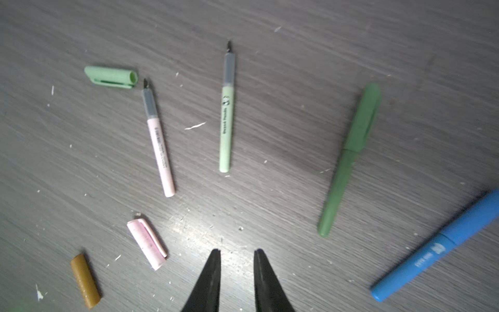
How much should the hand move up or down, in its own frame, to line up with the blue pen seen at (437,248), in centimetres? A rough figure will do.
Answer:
The gripper's vertical error to the blue pen seen at (437,248), expressed in its own frame, is 5 cm down.
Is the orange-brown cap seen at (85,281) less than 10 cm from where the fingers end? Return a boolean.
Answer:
false
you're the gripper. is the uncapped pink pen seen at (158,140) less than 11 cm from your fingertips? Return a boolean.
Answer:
false
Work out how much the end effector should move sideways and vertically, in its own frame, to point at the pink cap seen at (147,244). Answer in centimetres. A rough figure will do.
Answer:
The sideways and vertical offset from the gripper's axis to the pink cap seen at (147,244) is 10 cm left and 8 cm down.
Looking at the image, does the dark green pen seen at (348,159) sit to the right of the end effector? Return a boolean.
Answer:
true
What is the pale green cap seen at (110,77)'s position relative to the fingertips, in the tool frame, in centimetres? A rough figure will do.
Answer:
It needs 14 cm left, 8 cm up and 15 cm forward.
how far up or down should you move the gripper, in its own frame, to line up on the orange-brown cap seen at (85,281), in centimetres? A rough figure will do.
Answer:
The TCP, moving up or down in the end effector's frame to center on the orange-brown cap seen at (85,281), needs to go 13 cm down.
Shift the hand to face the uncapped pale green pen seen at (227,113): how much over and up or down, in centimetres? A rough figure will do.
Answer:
Just 1 cm left and 5 cm up.
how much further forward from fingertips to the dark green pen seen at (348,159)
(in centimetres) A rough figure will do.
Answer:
8 cm.
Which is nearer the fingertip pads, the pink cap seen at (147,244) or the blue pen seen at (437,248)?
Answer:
Looks like the pink cap.
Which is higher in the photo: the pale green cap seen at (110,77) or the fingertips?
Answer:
In the photo, the pale green cap seen at (110,77) appears higher than the fingertips.
